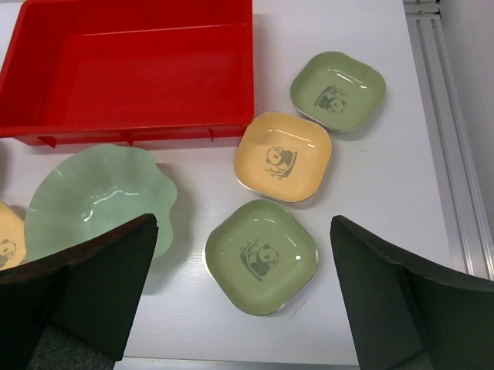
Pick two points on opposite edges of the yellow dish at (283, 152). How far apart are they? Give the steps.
Physical span ≈ 14.4 cm
Edges: (240, 141), (324, 171)
Span in the image = √((324 − 240)² + (171 − 141)²) = 89 px
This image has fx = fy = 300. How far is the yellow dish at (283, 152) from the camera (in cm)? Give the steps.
Depth = focal length × physical span ÷ span in the image = 300 × 14.4 ÷ 89 = 48.5 cm
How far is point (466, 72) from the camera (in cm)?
54.6
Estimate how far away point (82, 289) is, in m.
0.086
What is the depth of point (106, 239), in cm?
10.6
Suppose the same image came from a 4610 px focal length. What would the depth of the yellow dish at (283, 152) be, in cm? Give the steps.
Depth = focal length × physical span ÷ span in the image = 4610 × 14.4 ÷ 89 = 745.9 cm
